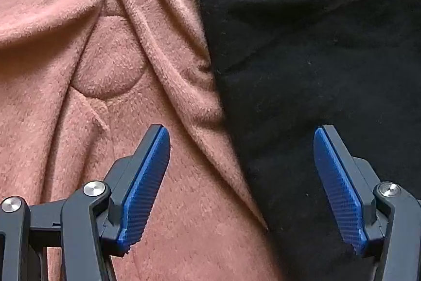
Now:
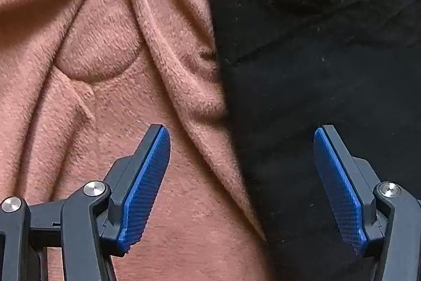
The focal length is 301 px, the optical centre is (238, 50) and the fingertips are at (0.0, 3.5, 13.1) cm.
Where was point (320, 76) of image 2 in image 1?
[307, 78]
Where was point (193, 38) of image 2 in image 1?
[190, 54]
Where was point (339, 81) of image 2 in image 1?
[325, 81]
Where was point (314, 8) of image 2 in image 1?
[298, 16]
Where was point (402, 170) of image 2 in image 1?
[402, 165]
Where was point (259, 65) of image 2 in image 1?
[248, 72]
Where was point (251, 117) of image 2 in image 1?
[244, 118]
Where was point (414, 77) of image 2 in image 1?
[403, 70]
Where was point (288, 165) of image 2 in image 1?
[279, 160]
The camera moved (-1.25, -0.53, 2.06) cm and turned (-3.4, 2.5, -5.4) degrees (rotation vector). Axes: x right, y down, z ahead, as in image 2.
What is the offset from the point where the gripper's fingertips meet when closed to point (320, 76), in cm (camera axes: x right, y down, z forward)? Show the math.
Match in image 1: (307, 78)
Lens distortion: small
Without the rotation = (307, 78) rotated by (3.4, -2.5, 5.4) degrees = (291, 66)
Shift in x = 291 - 320 = -29 px
Pixels from centre = 291 - 238 = 53 px
Depth = (focal length * move right - pixels from centre * move ahead) / shift = (301 * (-1.25) - 53 * 2.06) / (-29) = (-376.25 - 109.18) / (-29) = -485.43 / (-29) = 16.7 cm
Right of the camera ≈ 4.7 cm
Down from the camera ≈ 1.5 cm
Offset = (right, down, depth) - fingertips = (4.7, 1.5, 16.7) - (0.0, 3.5, 13.1) = (4.7, -2.0, 3.6) cm
Between the fingers? no
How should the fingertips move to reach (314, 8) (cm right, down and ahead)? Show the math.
Match in image 1: (298, 16)
Lens distortion: small
Without the rotation = (298, 16) rotated by (3.4, -2.5, 5.4) degrees = (289, 3)
Shift in x = 289 - 314 = -25 px
Pixels from centre = 289 - 238 = 51 px
Depth = (focal length * move right - pixels from centre * move ahead) / shift = (301 * (-1.25) - 51 * 2.06) / (-25) = (-376.25 - 105.06) / (-25) = -481.31 / (-25) = 19.3 cm
Right of the camera ≈ 5.0 cm
Down from the camera ≈ -2.8 cm
Offset = (right, down, depth) - fingertips = (5.0, -2.8, 19.3) - (0.0, 3.5, 13.1) = (5.0, -6.3, 6.2) cm
Between the fingers? no
